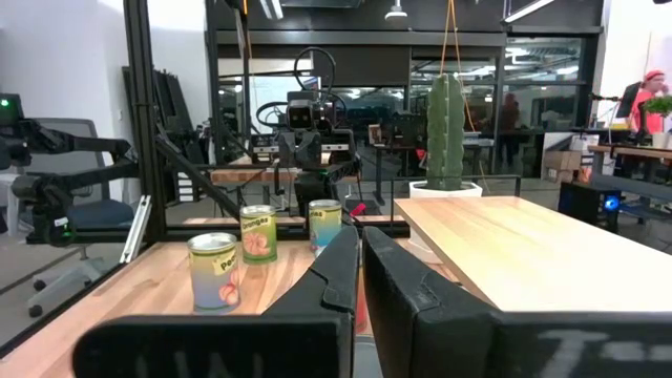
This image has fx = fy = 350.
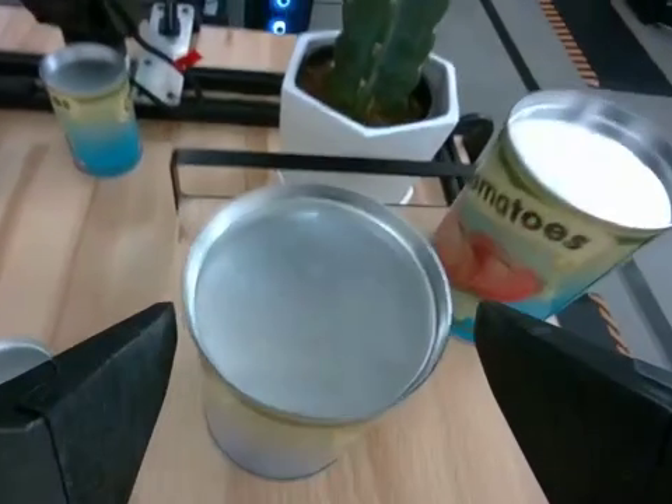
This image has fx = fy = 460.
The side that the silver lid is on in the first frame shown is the left.
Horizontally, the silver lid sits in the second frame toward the left.
